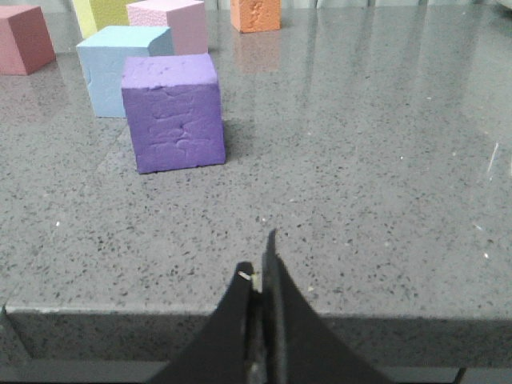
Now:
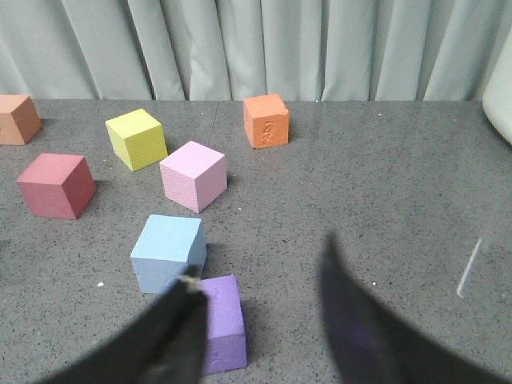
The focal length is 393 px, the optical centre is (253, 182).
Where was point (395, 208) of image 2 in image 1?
[406, 60]
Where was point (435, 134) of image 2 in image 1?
[444, 20]
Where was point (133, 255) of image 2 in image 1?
[80, 45]
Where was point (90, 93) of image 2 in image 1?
[63, 6]
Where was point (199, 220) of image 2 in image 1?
[167, 28]
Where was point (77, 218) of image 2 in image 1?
[28, 73]
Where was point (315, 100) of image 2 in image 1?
[310, 7]
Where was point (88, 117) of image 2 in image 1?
[58, 20]
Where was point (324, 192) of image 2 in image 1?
[322, 54]
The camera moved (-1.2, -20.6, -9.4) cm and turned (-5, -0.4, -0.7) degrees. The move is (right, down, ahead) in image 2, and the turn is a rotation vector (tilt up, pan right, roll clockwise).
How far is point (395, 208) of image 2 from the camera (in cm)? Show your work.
Match in image 1: (406, 60)
Lens distortion: small
Corrected for the turn = (406, 60) rotated by (5, 0.4, 0.7) degrees = (416, 23)
Parallax in y = 23 − 208 = -185 px
Pixels from centre = 23 − 182 = -159 px
Depth = (focal length × move down − pixels from centre × move ahead) ÷ parallax = (393 × (-20.6) − (-159) × (-9.4)) ÷ (-185) = (-8095.8 − 1494.6) ÷ (-185) = -9590.4 ÷ (-185) = 51.8 cm
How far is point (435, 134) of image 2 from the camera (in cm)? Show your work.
Match in image 1: (444, 20)
Lens distortion: small
Corrected for the turn = (444, 20) rotated by (5, 0.4, 0.7) degrees = (458, -20)
Parallax in y = -20 − 134 = -154 px
Pixels from centre = -20 − 182 = -202 px
Depth = (focal length × move down − pixels from centre × move ahead) ÷ parallax = (393 × (-20.6) − (-202) × (-9.4)) ÷ (-154) = (-8095.8 − 1898.8) ÷ (-154) = -9994.6 ÷ (-154) = 64.9 cm
